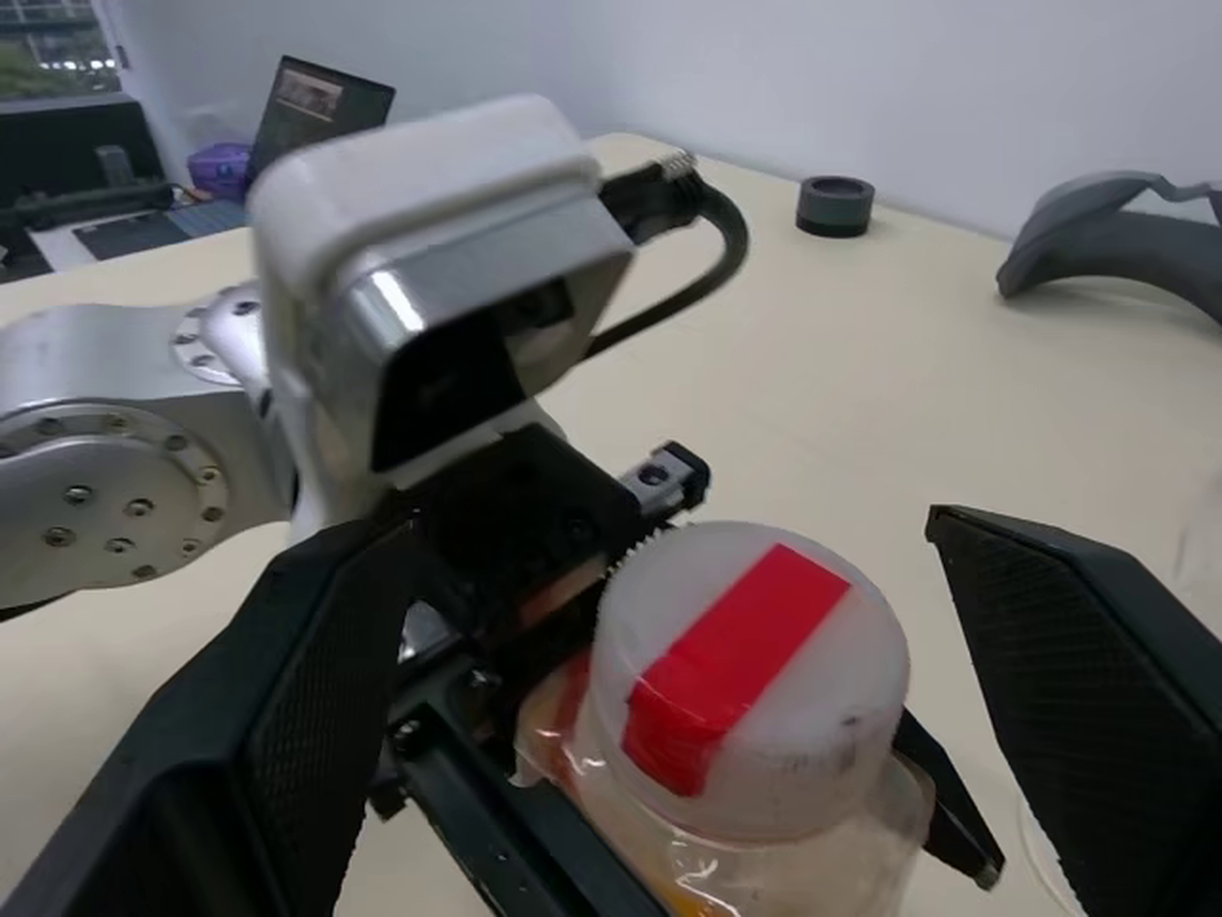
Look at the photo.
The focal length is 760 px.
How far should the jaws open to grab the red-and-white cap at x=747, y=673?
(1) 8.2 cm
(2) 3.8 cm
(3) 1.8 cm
2
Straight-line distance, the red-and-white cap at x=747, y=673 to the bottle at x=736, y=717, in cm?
0.6 cm
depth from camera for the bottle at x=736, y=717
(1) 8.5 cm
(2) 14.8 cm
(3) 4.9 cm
1
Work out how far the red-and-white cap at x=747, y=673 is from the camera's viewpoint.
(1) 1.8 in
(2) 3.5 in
2
